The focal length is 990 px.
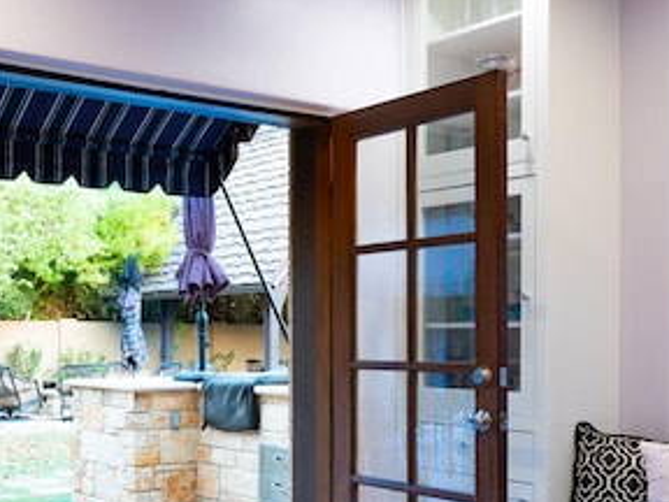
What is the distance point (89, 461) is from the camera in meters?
6.27

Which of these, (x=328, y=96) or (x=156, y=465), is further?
(x=156, y=465)

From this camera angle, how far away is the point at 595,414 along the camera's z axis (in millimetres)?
3669

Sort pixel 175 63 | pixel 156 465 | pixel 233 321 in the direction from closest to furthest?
pixel 175 63, pixel 156 465, pixel 233 321

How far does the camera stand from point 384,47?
13.2 ft

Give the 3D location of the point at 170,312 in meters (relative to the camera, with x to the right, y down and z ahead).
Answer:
(-2.75, 1.03, 16.51)

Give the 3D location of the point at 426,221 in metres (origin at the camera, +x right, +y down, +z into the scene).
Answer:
(0.30, -0.09, 3.51)

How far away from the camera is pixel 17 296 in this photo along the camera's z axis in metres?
15.8

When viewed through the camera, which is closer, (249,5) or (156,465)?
(249,5)

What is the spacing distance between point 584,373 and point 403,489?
76 centimetres

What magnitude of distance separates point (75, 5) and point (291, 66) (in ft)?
2.88

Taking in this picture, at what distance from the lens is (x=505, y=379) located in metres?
3.15

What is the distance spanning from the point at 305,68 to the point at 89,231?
12.6 metres

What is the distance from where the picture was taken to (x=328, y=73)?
3.81 meters

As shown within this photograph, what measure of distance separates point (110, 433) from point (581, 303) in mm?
3419

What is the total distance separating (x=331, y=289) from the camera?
385 centimetres

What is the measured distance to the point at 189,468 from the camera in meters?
6.10

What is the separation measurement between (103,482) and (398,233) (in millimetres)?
3380

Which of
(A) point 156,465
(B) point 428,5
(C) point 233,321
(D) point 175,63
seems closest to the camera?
(D) point 175,63

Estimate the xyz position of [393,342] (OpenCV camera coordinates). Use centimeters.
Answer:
(21, 33, 360)

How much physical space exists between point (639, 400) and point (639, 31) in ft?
4.35

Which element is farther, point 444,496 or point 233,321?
point 233,321

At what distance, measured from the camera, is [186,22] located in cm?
340
